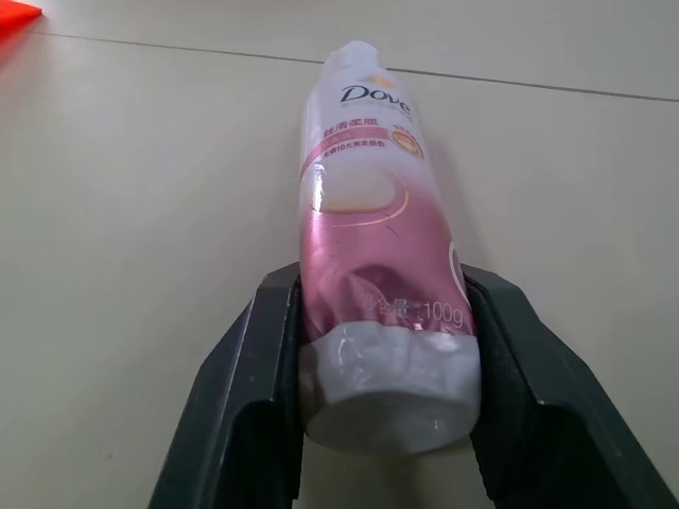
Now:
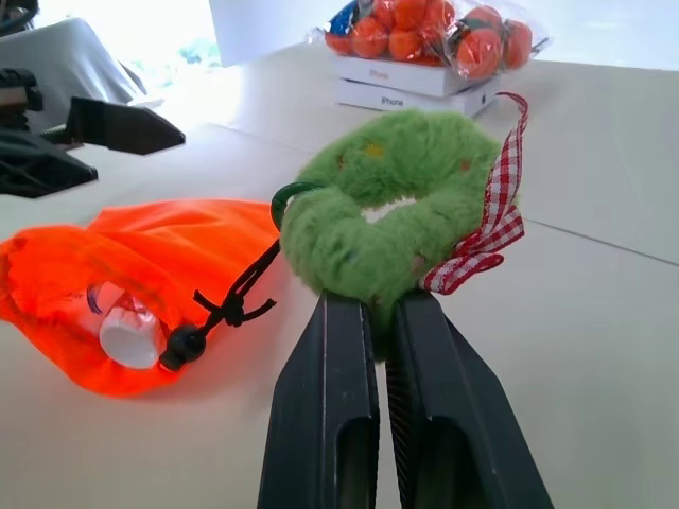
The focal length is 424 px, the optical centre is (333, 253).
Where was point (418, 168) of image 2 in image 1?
moved
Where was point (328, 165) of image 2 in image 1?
moved
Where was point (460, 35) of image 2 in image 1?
out of view
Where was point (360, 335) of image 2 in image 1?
on the gripper
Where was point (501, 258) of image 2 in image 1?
moved
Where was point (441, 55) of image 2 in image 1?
out of view
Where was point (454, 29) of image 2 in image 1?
out of view
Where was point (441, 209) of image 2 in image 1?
moved
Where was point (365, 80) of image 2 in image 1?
out of view
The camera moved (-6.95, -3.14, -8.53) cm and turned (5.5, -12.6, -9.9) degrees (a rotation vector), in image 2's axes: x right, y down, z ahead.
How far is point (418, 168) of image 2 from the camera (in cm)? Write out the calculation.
In image 1: it moved, so can't triangulate
Estimated depth ~ 10.8 cm
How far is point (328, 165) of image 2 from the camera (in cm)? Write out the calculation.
In image 1: it moved, so can't triangulate
Estimated depth ~ 10.9 cm
